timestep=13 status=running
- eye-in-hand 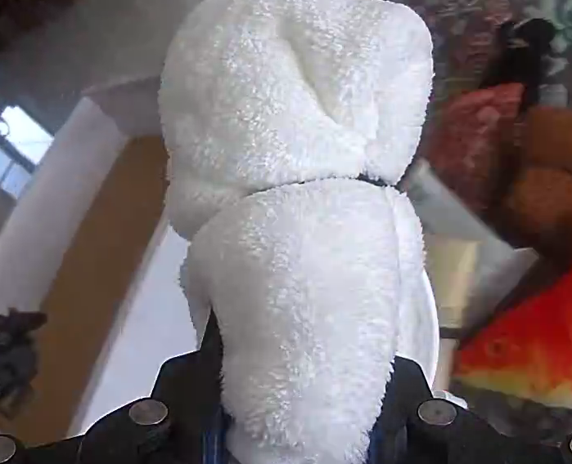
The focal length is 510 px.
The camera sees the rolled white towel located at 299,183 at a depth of 10.2 centimeters.
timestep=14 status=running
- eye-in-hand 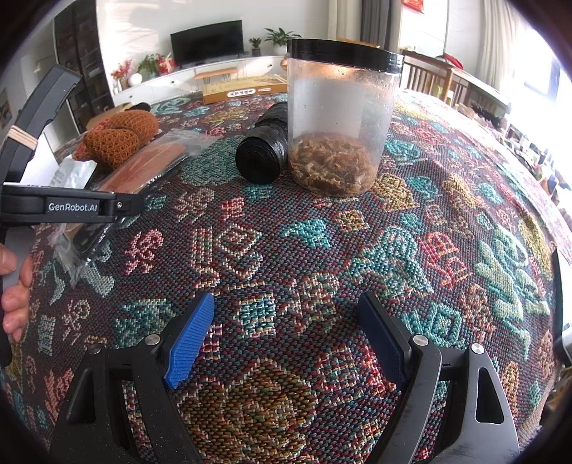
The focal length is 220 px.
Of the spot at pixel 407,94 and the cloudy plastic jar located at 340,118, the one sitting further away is the spot at pixel 407,94.
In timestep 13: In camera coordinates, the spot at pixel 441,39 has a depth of 51.2 centimeters.
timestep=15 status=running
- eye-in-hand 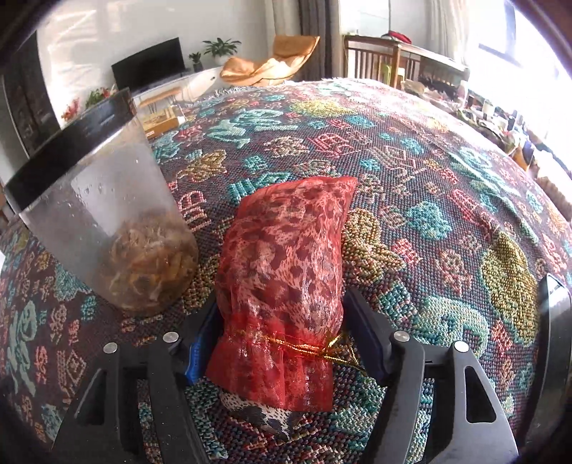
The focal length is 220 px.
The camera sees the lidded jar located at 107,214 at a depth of 7.2 centimeters.
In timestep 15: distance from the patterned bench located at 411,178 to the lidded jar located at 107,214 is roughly 24.4 centimeters
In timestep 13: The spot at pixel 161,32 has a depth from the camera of 231.7 centimeters.
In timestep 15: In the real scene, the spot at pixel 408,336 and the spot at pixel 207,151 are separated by 26.9 centimeters, point to point.
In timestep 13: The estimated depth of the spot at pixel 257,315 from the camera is 9.3 centimeters.
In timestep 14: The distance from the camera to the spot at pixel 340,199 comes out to 17.8 centimeters.
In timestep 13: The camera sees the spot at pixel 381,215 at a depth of 10.4 centimeters.
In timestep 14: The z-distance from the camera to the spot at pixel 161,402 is 4.1 centimeters.
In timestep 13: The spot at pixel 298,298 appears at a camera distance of 9.2 centimeters.
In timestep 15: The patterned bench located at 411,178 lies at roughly 19.3 centimeters from the camera.
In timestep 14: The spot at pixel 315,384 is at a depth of 9.3 centimeters.
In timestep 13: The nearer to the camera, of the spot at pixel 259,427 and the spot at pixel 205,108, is the spot at pixel 259,427.
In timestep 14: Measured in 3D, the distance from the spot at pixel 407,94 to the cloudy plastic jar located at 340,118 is 59.9 centimeters.
